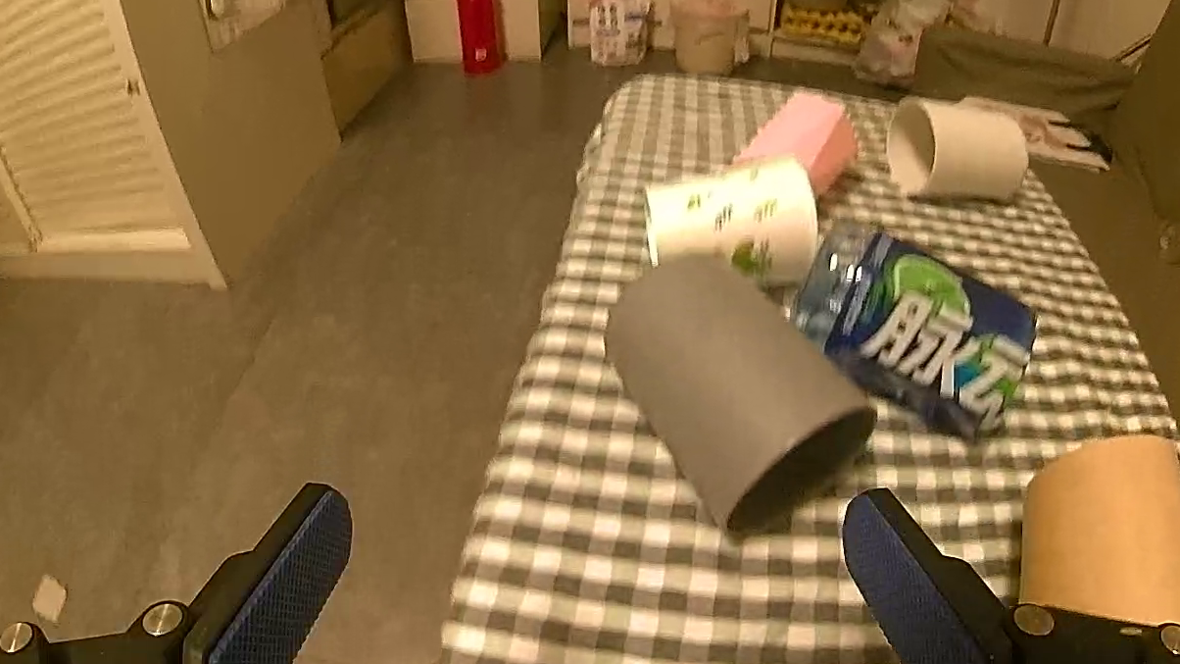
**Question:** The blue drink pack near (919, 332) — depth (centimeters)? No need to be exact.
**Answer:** 23 cm

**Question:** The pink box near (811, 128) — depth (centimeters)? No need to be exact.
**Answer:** 35 cm

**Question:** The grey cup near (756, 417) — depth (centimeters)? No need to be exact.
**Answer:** 19 cm

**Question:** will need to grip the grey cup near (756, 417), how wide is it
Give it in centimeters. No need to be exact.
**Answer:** 6 cm

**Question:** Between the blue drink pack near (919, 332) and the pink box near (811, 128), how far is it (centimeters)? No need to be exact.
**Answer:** 18 cm

